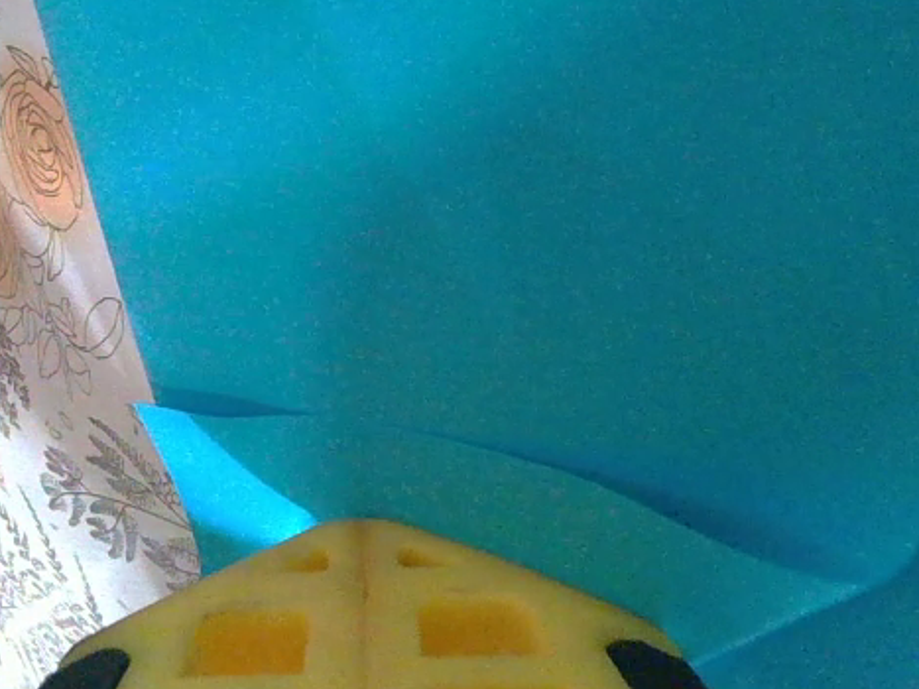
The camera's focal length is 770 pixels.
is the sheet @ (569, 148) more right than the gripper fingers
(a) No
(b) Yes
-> b
